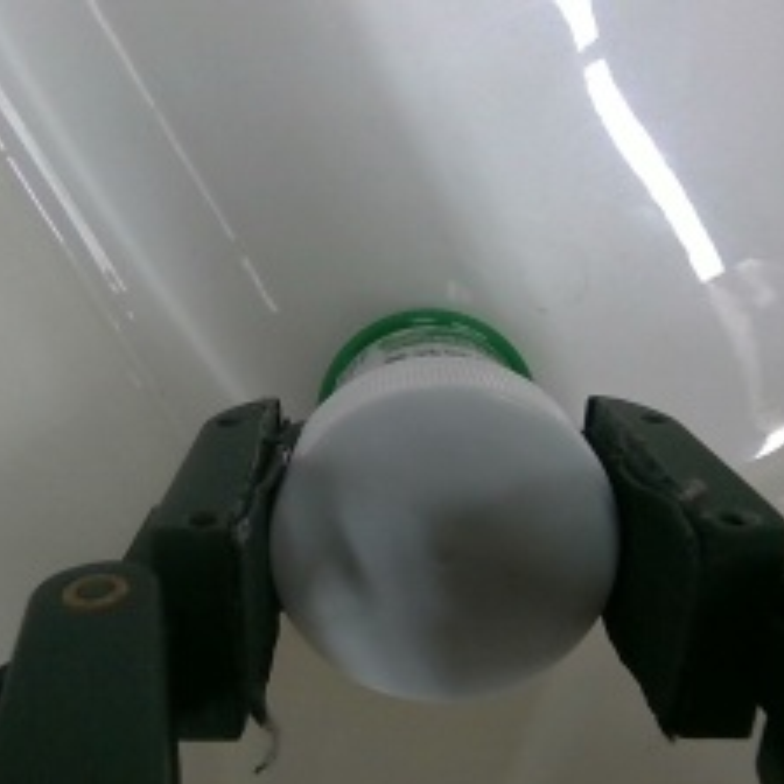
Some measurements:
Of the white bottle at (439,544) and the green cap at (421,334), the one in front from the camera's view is the white bottle.
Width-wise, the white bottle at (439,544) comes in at 0.040 m.
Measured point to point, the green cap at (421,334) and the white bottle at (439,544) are 0.053 m apart.
